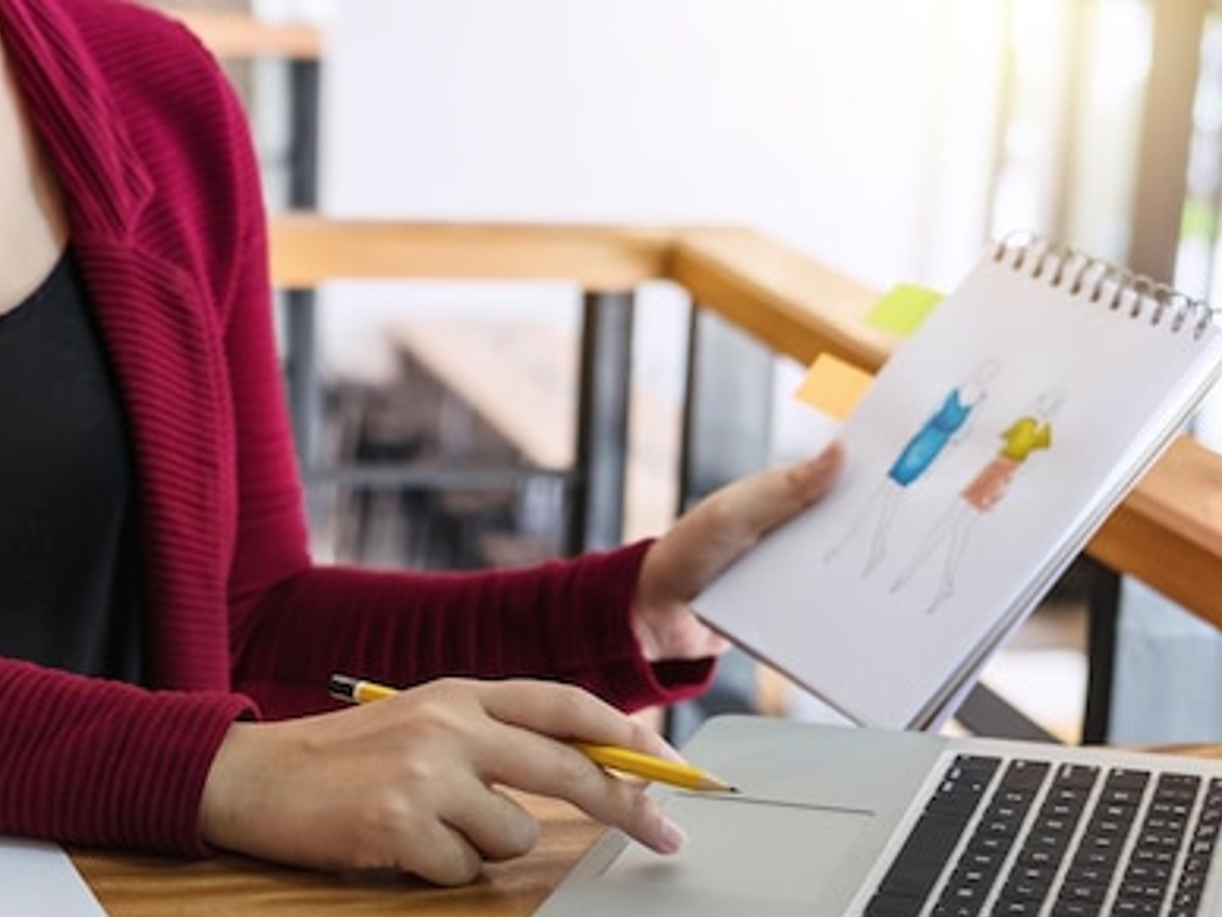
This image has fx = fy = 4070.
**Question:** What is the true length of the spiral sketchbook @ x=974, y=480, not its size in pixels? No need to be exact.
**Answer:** ~0.2 m

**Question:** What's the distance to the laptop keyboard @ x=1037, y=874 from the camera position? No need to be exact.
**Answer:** ~1.4 m

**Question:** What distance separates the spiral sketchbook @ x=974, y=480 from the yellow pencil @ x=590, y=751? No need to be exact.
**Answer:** ~0.3 m

